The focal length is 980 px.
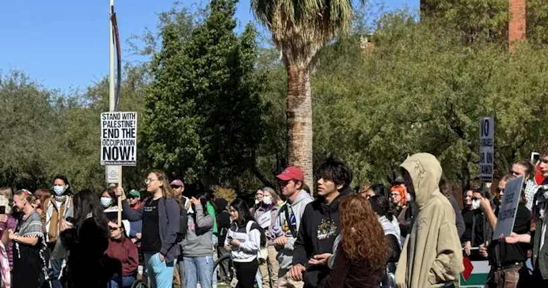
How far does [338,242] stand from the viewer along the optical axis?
7129 mm

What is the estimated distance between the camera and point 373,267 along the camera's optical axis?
22.7 ft

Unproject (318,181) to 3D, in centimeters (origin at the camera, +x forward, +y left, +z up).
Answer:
(826, -38, -32)

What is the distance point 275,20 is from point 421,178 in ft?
54.8

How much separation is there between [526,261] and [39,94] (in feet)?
200

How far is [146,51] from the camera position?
175 feet

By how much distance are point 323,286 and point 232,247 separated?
6.21 meters

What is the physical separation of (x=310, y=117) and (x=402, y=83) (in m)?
8.81

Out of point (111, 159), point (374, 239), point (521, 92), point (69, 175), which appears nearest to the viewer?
point (374, 239)

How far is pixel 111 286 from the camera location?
1309 cm

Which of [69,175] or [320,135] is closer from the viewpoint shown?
[320,135]

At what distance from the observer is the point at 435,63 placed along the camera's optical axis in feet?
104

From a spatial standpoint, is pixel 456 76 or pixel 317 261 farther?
pixel 456 76

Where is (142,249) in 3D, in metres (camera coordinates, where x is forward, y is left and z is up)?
(12.40, 1.67, -1.33)

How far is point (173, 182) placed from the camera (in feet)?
49.2

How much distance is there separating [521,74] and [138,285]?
20495 millimetres

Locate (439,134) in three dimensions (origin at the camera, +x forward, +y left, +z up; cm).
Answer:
(3172, -538, 30)

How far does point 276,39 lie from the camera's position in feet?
78.8

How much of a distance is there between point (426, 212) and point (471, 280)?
3472mm

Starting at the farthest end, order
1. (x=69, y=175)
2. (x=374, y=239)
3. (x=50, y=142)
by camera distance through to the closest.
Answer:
(x=50, y=142)
(x=69, y=175)
(x=374, y=239)

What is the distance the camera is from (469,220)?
44.8 feet

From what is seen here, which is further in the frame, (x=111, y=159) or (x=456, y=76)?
(x=456, y=76)

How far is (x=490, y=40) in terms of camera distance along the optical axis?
143 feet
